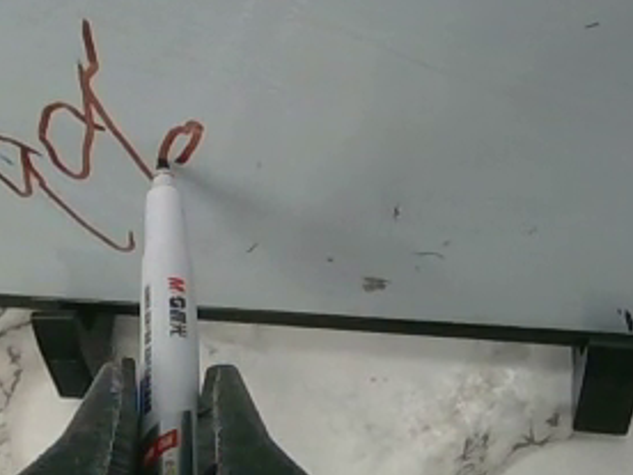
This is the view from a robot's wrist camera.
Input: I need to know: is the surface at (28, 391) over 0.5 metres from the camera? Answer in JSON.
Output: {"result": false}
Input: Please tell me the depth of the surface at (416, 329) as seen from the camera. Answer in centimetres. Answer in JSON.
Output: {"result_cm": 22.8}
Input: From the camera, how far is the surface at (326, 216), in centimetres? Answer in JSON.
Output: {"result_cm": 19.9}
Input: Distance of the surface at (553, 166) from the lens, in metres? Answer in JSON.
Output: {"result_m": 0.178}
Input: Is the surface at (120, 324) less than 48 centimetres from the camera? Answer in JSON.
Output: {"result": true}
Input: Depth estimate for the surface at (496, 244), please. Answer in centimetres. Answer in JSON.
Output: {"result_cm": 19.8}
